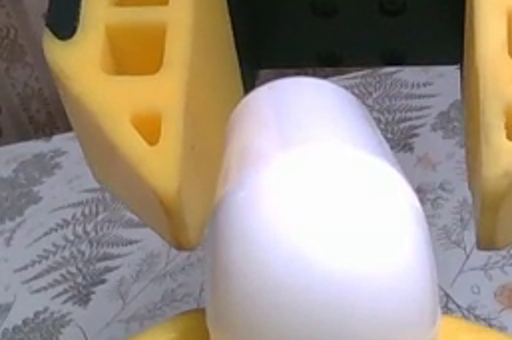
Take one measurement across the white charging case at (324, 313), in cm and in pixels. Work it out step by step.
Physical span ~ 2.1 cm
Edges: (208, 313), (439, 313)
Span in the image = 439 - 208 = 231 px
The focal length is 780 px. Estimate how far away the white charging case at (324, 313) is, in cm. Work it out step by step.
Distance from the camera = focal length * physical span / span in the image = 780 * 2.1 / 231 = 7.1 cm
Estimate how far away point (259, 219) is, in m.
0.070
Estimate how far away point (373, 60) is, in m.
0.188
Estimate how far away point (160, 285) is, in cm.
46.8
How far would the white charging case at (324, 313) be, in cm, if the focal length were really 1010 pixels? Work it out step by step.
Distance from the camera = focal length * physical span / span in the image = 1010 * 2.1 / 231 = 9.2 cm
